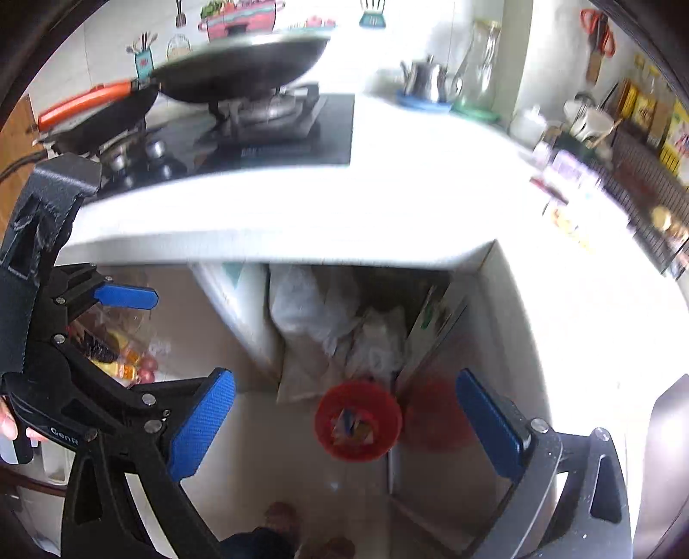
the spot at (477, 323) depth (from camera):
9.6 inches
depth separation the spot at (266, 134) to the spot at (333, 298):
9.4 inches
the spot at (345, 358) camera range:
31.0 inches
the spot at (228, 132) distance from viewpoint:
13.1 inches
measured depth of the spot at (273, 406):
32.2 inches
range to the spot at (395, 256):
9.1 inches
